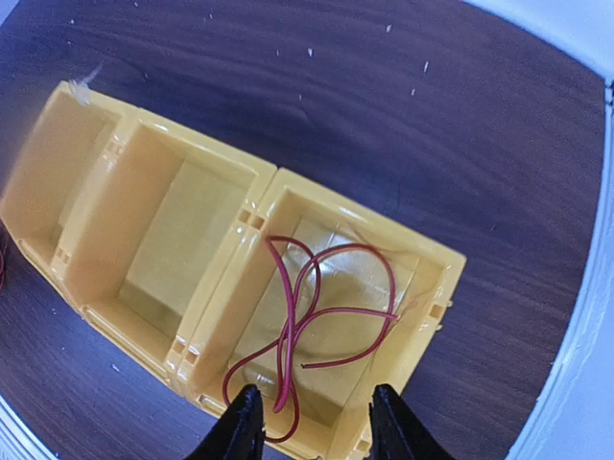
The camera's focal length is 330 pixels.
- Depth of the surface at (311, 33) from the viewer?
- Seen from the camera, the surface at (311, 33) lies at a depth of 29.0 cm.
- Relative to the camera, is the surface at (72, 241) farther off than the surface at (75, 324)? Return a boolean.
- false
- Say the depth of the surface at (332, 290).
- Measured from the camera, the surface at (332, 290) is 24.4 cm away.
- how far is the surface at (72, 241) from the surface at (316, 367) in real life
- The surface at (316, 367) and the surface at (72, 241) sit about 20.6 cm from each other.
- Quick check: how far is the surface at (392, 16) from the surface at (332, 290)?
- The surface at (332, 290) lies at a distance from the surface at (392, 16) of about 28.3 cm.
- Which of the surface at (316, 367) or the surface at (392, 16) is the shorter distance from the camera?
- When the surface at (316, 367) and the surface at (392, 16) are compared by distance to the camera, the closer is the surface at (316, 367).
